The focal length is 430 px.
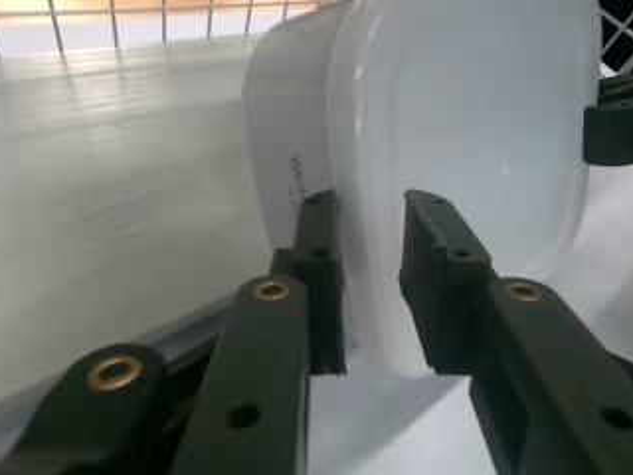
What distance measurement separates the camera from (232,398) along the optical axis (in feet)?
0.176

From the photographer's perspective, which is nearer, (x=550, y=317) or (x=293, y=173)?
(x=550, y=317)

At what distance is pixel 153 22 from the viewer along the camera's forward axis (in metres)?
0.259

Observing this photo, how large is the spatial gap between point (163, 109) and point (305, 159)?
108mm

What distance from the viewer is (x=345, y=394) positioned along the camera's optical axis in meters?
0.163

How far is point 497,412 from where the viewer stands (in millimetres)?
69

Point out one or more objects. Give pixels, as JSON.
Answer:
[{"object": "wire basket", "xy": [123, 20]}]

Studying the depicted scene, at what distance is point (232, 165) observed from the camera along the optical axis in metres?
0.196

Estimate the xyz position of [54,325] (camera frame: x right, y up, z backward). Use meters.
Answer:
(-0.081, -0.027, -0.138)

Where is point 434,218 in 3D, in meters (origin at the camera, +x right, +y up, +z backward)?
(0.027, 0.004, -0.095)

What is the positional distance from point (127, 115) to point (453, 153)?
14.5cm

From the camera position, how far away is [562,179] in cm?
16.9

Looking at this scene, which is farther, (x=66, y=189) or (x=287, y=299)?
(x=66, y=189)

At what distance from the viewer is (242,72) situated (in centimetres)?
24.1

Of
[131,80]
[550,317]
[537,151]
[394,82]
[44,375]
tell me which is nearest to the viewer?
[550,317]

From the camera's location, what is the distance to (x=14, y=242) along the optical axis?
15.0 centimetres

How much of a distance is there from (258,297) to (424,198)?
2.07 inches

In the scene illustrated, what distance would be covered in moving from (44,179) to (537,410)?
0.587 ft
